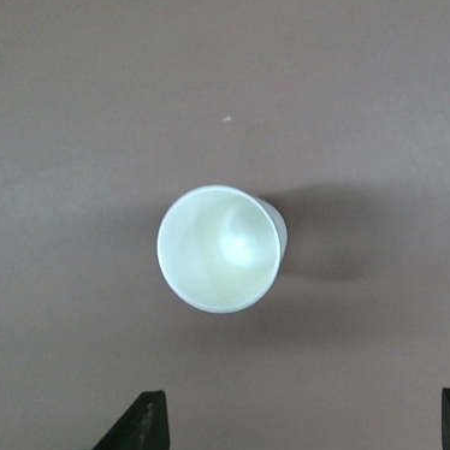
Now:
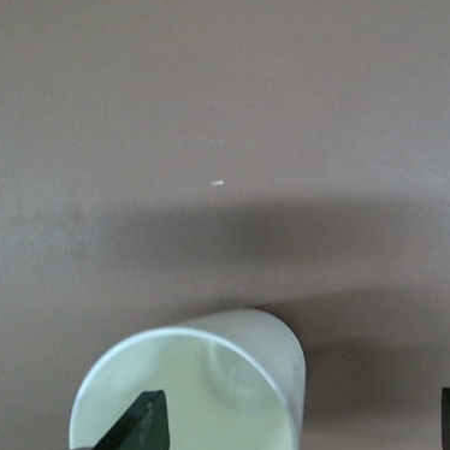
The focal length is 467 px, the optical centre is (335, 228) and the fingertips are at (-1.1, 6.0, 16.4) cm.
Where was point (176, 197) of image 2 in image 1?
[200, 129]
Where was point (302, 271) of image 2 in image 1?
[282, 173]
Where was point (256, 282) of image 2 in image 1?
[253, 181]
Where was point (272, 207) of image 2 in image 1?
[262, 133]
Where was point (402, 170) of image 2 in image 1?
[344, 106]
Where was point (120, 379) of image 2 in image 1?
[177, 235]
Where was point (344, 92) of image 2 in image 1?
[306, 57]
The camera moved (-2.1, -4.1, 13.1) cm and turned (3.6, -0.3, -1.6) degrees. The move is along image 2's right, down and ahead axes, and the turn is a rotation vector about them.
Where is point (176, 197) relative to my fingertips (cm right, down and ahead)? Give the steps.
Same point in image 1: (200, 129)
Lens distortion: small
With the camera's turn undone = (200, 129) rotated by (-3.6, 0.3, 1.6) degrees = (207, 156)
Disparity in y = 156 - 197 = -41 px
Pixels from centre = 156 - 228 = -72 px
Depth = (focal length * move down - pixels from centre * move ahead) / disparity = (467 * (-4.1) - (-72) * 13.1) / (-41) = (-1914.7 - (-943.2)) / (-41) = -971.5 / (-41) = 23.7 cm
Right of the camera = (x - centre x) * depth / focal length = (176 - 335) * 23.7 / 467 = -8.1 cm
Down from the camera = (y - centre y) * depth / focal length = (197 - 228) * 23.7 / 467 = -1.6 cm
From the fingertips = (right, down, depth) - fingertips = (-8.1, -1.6, 23.7) - (-1.1, 6.0, 16.4) = (-7.0, -7.6, 7.3) cm
Between the fingers? no
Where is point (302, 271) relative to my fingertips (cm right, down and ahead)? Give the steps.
Same point in image 1: (282, 173)
Lens distortion: small
With the camera's turn undone = (282, 173) rotated by (-3.6, 0.3, 1.6) degrees = (286, 201)
Disparity in y = 201 - 271 = -70 px
Pixels from centre = 201 - 228 = -27 px
Depth = (focal length * move down - pixels from centre * move ahead) / disparity = (467 * (-4.1) - (-27) * 13.1) / (-70) = (-1914.7 - (-353.7)) / (-70) = -1561 / (-70) = 22.3 cm
Right of the camera = (x - centre x) * depth / focal length = (302 - 335) * 22.3 / 467 = -1.6 cm
Down from the camera = (y - centre y) * depth / focal length = (271 - 228) * 22.3 / 467 = 2.1 cm
From the fingertips = (right, down, depth) - fingertips = (-1.6, 2.1, 22.3) - (-1.1, 6.0, 16.4) = (-0.5, -3.9, 5.9) cm
Between the fingers? no
